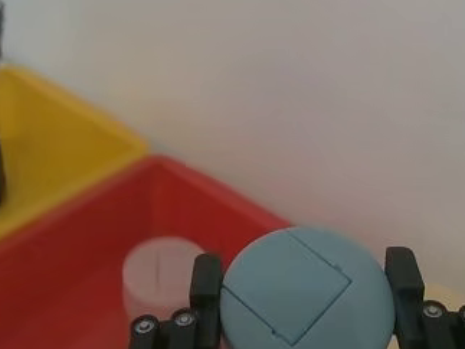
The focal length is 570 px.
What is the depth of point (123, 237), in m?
0.414
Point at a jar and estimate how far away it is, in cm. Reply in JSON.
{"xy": [161, 281], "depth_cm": 30.7}
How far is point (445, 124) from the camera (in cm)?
37.4
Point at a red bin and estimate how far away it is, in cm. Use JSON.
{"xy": [3, 333], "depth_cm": 35.1}
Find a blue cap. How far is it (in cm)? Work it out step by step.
Pixel: (295, 302)
Endpoints: (220, 311), (393, 304)
Size in pixels = sqrt((393 - 220)**2 + (311 - 304)**2) = 173 px
Physical size ~ 4.6 cm
Depth = focal length * physical size / size in pixels = 570 * 4.6 / 173 = 15.2 cm
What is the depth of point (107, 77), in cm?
53.5
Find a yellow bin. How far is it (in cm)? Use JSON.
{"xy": [62, 137], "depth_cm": 47.0}
